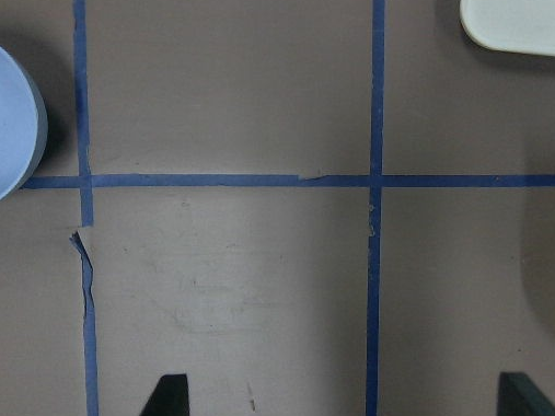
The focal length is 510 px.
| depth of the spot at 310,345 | 43.4 cm |
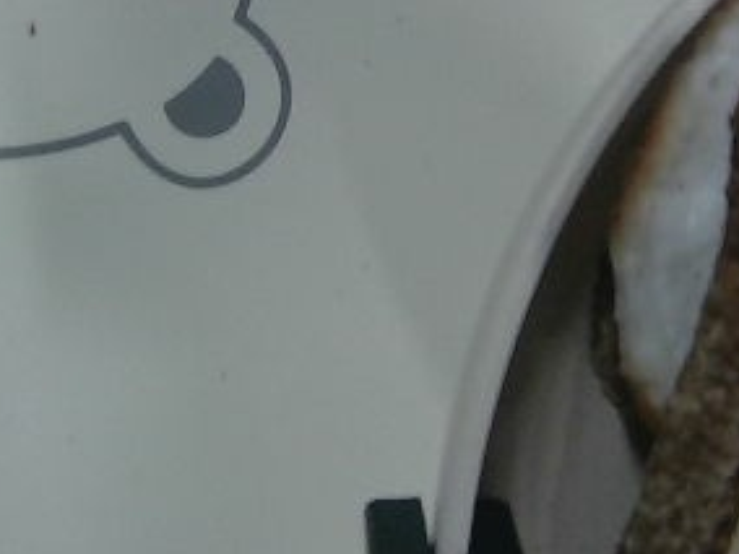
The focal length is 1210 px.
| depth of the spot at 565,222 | 17.2 cm |
